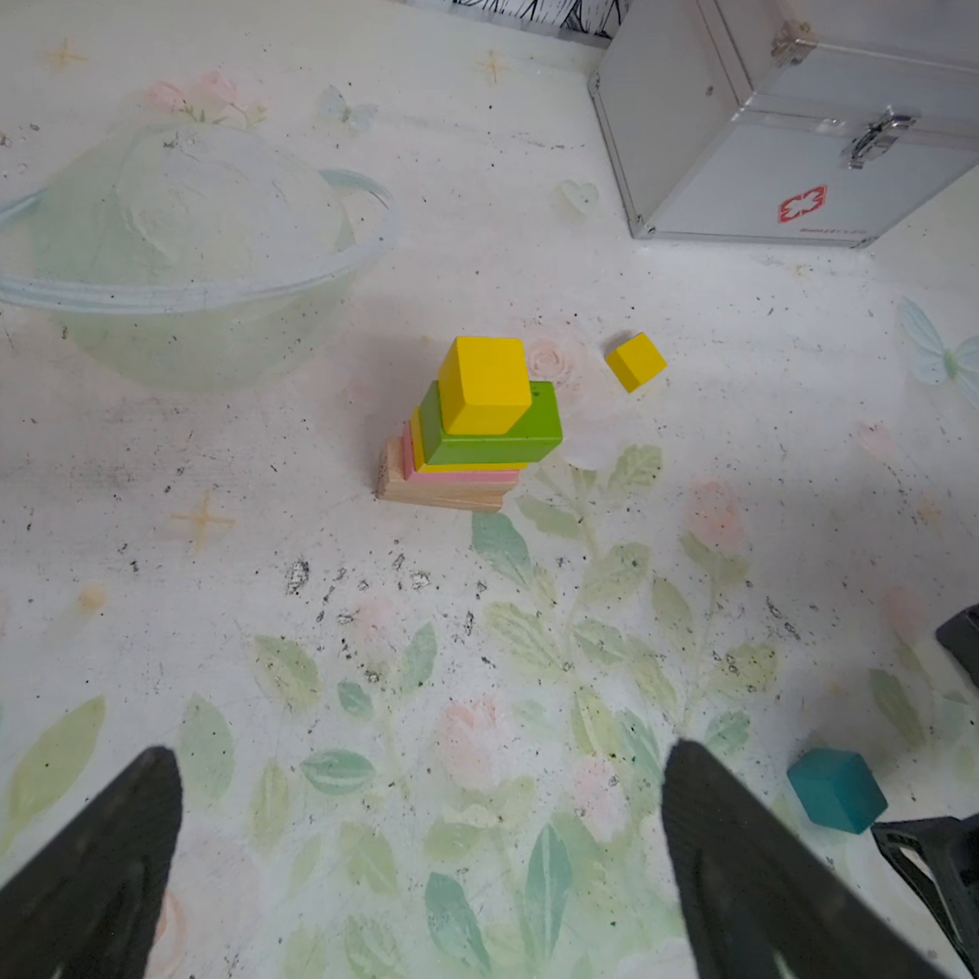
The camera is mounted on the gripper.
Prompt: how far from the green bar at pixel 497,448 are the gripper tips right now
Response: 7.5 in

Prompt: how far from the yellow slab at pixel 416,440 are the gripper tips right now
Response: 8.2 in

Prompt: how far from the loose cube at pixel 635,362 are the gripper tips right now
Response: 14.6 in

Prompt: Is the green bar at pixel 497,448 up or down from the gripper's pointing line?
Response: down

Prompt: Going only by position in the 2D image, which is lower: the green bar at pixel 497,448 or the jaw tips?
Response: the jaw tips

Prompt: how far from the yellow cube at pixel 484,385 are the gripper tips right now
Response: 6.5 in

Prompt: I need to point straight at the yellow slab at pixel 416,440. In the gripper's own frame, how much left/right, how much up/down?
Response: left: 0.1 in, then down: 1.6 in

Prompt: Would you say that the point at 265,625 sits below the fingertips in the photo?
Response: no

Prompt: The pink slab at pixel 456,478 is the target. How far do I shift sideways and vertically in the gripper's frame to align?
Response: right: 0.8 in, then down: 2.5 in

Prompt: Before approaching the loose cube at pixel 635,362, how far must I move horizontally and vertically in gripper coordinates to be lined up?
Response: right: 6.1 in, then down: 1.8 in

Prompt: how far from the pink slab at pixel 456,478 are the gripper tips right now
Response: 8.6 in

